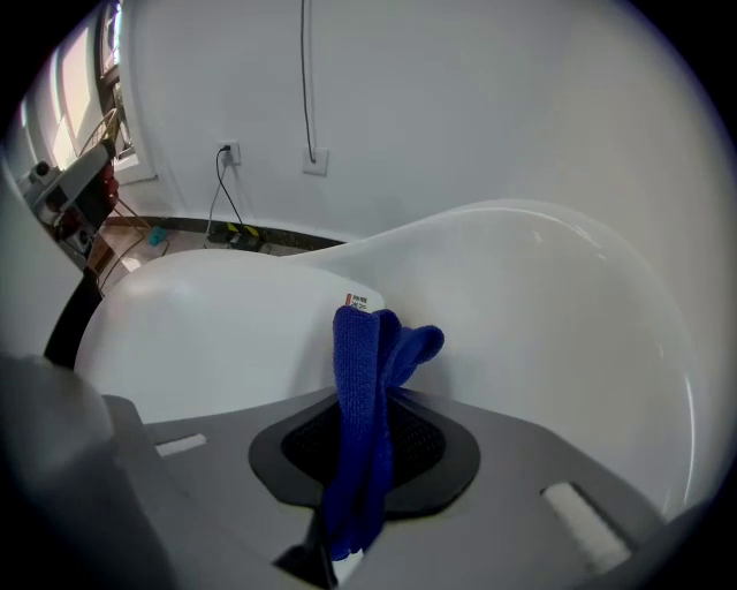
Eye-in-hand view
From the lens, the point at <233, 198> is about 57.9 centimeters away.
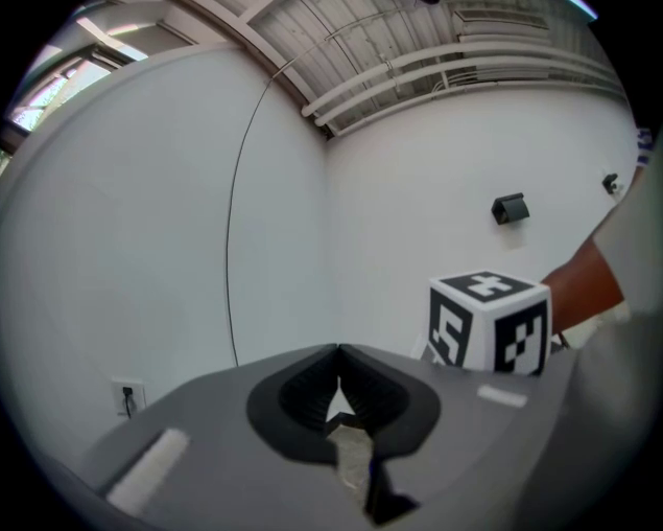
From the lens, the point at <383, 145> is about 112.6 centimeters away.
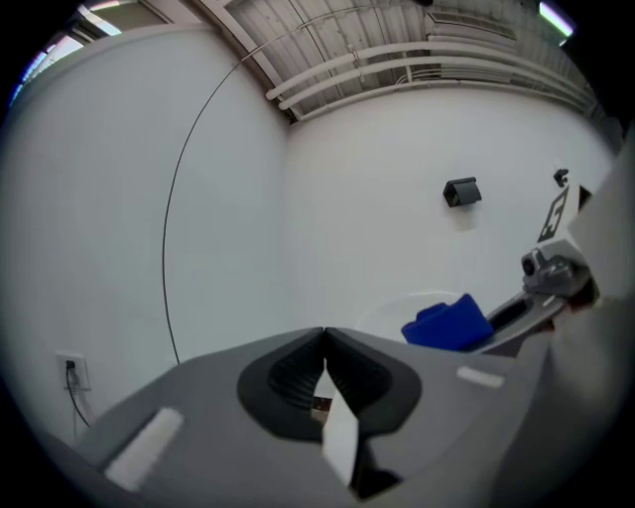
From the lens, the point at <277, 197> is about 105.0 centimeters away.
